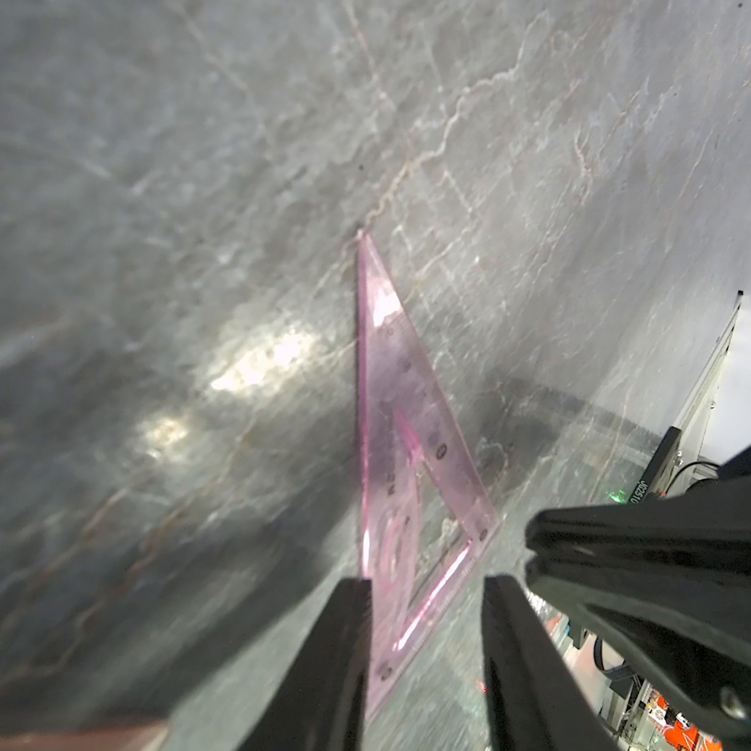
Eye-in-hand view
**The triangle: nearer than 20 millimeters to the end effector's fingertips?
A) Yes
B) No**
B

